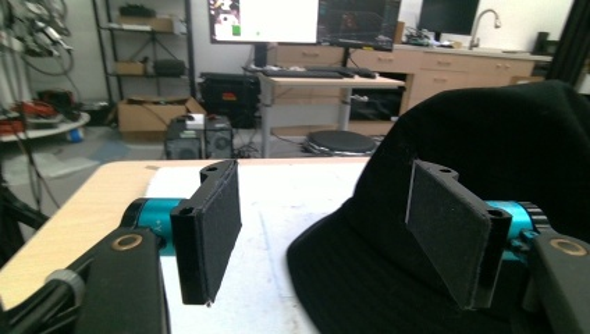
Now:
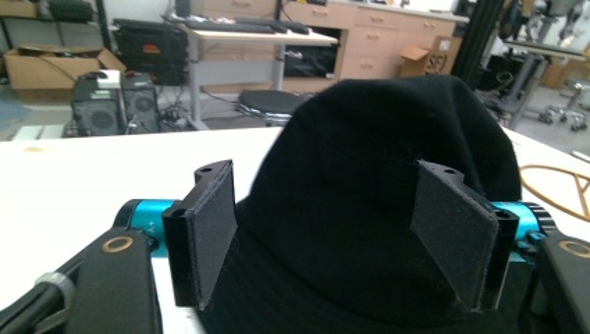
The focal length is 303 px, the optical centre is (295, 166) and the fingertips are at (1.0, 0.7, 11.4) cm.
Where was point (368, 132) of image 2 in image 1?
[472, 135]
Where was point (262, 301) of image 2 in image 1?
[368, 293]
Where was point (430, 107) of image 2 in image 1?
[542, 105]
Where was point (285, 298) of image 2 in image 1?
[393, 290]
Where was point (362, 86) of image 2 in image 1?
[465, 93]
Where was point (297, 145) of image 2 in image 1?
[399, 149]
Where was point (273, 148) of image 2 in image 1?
[377, 151]
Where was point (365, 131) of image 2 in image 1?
[469, 134]
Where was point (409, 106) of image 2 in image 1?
[517, 107]
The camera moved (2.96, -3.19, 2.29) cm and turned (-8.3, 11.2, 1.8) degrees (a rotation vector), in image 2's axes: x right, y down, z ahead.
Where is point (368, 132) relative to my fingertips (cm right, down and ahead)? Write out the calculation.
Same point in image 1: (472, 135)
Lens distortion: small
Without the rotation = (472, 135) rotated by (8.3, -11.2, -1.8) degrees = (402, 90)
Parallax in y = 90 - 132 = -42 px
Pixels from centre = 90 - 166 = -76 px
Depth = (focal length × move down - pixels from centre × move ahead) / parallax = (303 × (-3.19) - (-76) × 2.29) / (-42) = (-966.57 - (-174.04)) / (-42) = -792.53 / (-42) = 18.9 cm
Right of the camera = (x - centre x) × depth / focal length = (368 - 295) × 18.9 / 303 = 4.6 cm
Down from the camera = (y - centre y) × depth / focal length = (132 - 166) × 18.9 / 303 = -2.1 cm
From the fingertips = (right, down, depth) - fingertips = (4.6, -2.1, 18.9) - (1.0, 0.7, 11.4) = (3.6, -2.8, 7.5) cm
Is that point where the fingertips would close? no
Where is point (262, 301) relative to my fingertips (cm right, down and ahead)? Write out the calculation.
Same point in image 1: (368, 293)
Lens distortion: small
Without the rotation = (368, 293) rotated by (8.3, -11.2, -1.8) degrees = (308, 240)
Parallax in y = 240 - 301 = -61 px
Pixels from centre = 240 - 166 = 74 px
Depth = (focal length × move down - pixels from centre × move ahead) / parallax = (303 × (-3.19) - 74 × 2.29) / (-61) = (-966.57 - 169.46) / (-61) = -1136.03 / (-61) = 18.6 cm
Right of the camera = (x - centre x) × depth / focal length = (262 - 295) × 18.6 / 303 = -2.0 cm
Down from the camera = (y - centre y) × depth / focal length = (301 - 166) × 18.6 / 303 = 8.3 cm
From the fingertips = (right, down, depth) - fingertips = (-2.0, 8.3, 18.6) - (1.0, 0.7, 11.4) = (-3.0, 7.6, 7.2) cm
Is that point where the fingertips would close? no
